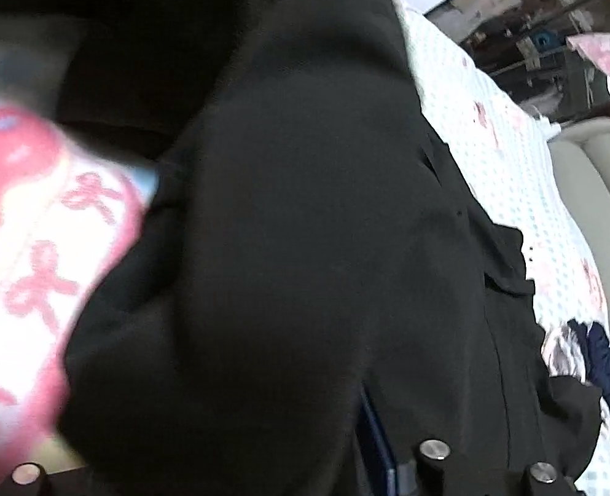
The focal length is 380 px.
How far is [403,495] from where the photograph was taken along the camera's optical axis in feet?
0.202

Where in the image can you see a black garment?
(305,241)

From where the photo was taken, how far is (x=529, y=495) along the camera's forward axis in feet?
0.189

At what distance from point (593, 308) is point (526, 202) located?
329mm

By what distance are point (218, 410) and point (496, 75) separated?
2.165m

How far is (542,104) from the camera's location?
5.598ft

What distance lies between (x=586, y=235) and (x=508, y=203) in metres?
0.595

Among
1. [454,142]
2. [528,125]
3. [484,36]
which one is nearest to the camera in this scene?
[454,142]

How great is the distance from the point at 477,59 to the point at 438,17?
0.299 meters

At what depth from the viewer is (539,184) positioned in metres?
0.846

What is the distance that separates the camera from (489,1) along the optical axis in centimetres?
144.6

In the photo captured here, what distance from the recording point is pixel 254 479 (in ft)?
0.222

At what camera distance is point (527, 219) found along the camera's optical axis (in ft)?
2.234

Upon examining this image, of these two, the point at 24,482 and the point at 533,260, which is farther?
the point at 533,260

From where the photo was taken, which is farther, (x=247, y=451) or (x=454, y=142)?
(x=454, y=142)

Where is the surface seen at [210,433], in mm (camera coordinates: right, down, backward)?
(-19, 37, -68)

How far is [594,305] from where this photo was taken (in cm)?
74.3

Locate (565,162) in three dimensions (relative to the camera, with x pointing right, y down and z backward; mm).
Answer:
(958, -337, -1138)
